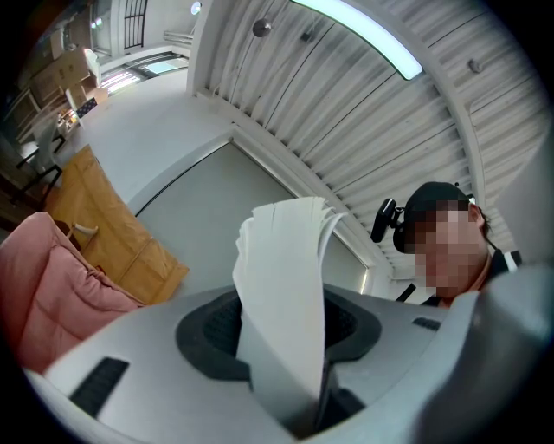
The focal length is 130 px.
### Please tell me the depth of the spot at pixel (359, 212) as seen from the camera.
4.6 ft

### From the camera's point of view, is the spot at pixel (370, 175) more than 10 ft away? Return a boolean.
False

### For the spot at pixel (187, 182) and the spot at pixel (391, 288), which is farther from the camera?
The spot at pixel (391, 288)

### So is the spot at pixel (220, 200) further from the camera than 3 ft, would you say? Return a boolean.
True

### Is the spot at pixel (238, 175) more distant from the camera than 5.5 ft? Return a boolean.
False

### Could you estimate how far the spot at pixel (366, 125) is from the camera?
3.8 ft

